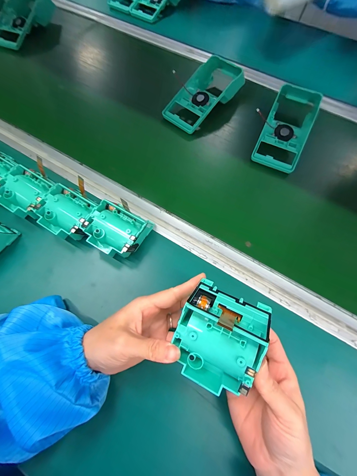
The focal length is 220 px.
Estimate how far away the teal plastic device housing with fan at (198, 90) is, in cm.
45.0
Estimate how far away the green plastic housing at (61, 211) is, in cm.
31.7
